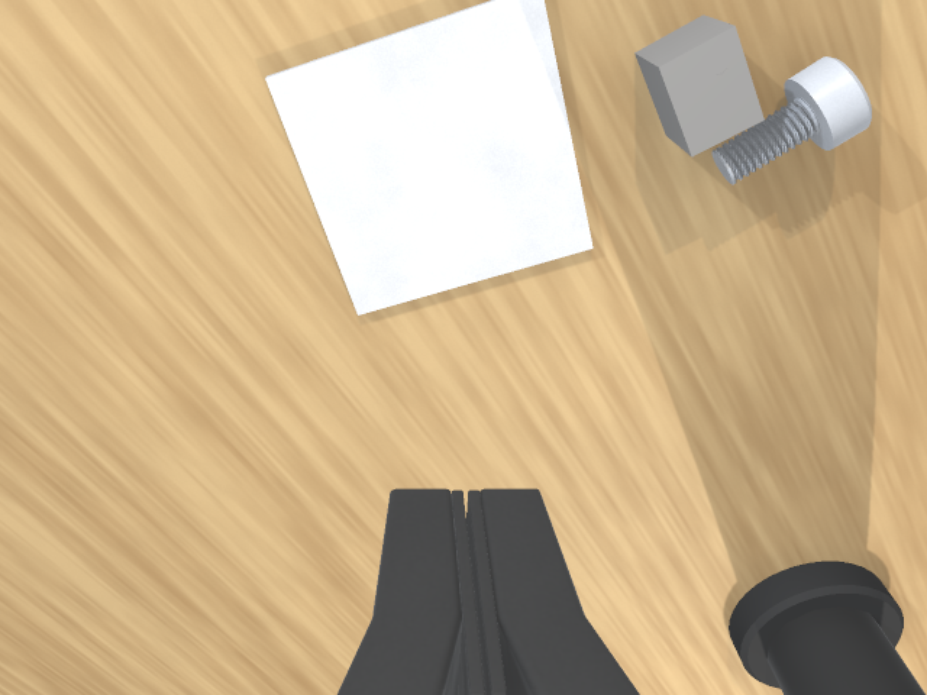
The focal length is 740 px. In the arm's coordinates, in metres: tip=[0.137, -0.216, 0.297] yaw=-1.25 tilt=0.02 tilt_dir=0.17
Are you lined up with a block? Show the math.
Block: pixel (700, 84)
Going straight down, the gripper lands at: (421, 157)
Error right in the image ≈ 0.094 m
Error up in the image ≈ 0.032 m
Image right, in the arm's axes = (cos(yaw), sin(yaw)) = (cos(-1.25), sin(-1.25)) = (0.315, -0.949)
Image up, in the arm's axes = (-sin(yaw), cos(yaw)) = (0.949, 0.315)
Move = error right × image right + error up × image up = 0.094 × (0.315, -0.949) + 0.032 × (0.949, 0.315) = (0.060, -0.079) m
Goal = tip + move = (0.137, -0.216) + (0.060, -0.079) = (0.197, -0.295) m
Distance to move = √(0.060² + (-0.079)²) = 0.099 m
Lined up (within 0.02 m)? 0.099 ≥ 0.02, so no
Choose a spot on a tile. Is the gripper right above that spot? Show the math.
Tile: pixel (438, 152)
Going straight down, the gripper lands at: (421, 157)
Error right in the image ≈ 0.007 m
Error up in the image ≈ 0.001 m
Image right, in the arm's axes = (cos(yaw), sin(yaw)) = (cos(-1.25), sin(-1.25)) = (0.315, -0.949)
Image up, in the arm's axes = (-sin(yaw), cos(yaw)) = (0.949, 0.315)
Move = error right × image right + error up × image up = 0.007 × (0.315, -0.949) + 0.001 × (0.949, 0.315) = (0.003, -0.006) m
Goal = tip + move = (0.137, -0.216) + (0.003, -0.006) = (0.140, -0.222) m
Distance to move = √(0.003² + (-0.006)²) = 0.007 m
Lined up (within 0.02 m)? 0.007 < 0.02, so yes
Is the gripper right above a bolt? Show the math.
Bolt: pixel (810, 110)
Going straight down, the gripper lands at: (421, 157)
Error right in the image ≈ 0.139 m
Error up in the image ≈ 0.021 m
Image right, in the arm's axes = (cos(yaw), sin(yaw)) = (cos(-1.25), sin(-1.25)) = (0.315, -0.949)
Image up, in the arm's axes = (-sin(yaw), cos(yaw)) = (0.949, 0.315)
Move = error right × image right + error up × image up = 0.139 × (0.315, -0.949) + 0.021 × (0.949, 0.315) = (0.064, -0.125) m
Goal = tip + move = (0.137, -0.216) + (0.064, -0.125) = (0.201, -0.341) m
Distance to move = √(0.064² + (-0.125)²) = 0.140 m
Lined up (within 0.02 m)? 0.140 ≥ 0.02, so no
